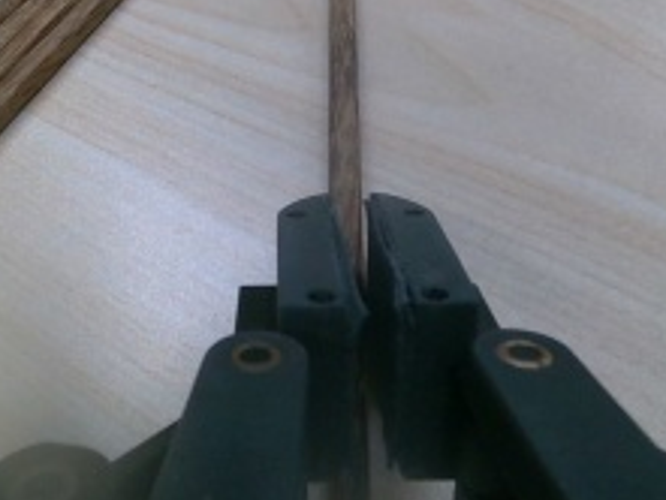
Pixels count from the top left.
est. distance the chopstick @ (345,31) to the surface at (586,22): 5.2 centimetres
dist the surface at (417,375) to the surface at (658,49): 10.1 centimetres
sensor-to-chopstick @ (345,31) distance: 14.1 centimetres
